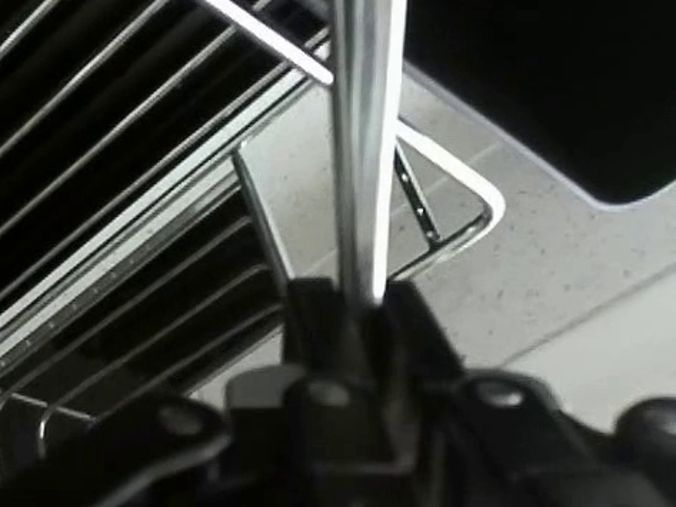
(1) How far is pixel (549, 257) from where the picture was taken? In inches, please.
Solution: 20.2 inches or so.
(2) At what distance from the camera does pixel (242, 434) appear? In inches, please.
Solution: Maybe 5.0 inches.
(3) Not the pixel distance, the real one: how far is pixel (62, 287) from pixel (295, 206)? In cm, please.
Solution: About 9.1 centimetres apart.
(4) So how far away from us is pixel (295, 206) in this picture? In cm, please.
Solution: 34.5 centimetres or so.
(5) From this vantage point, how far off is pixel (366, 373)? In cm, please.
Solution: It's roughly 14.0 centimetres from the lens.
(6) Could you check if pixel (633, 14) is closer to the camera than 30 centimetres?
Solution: Yes.
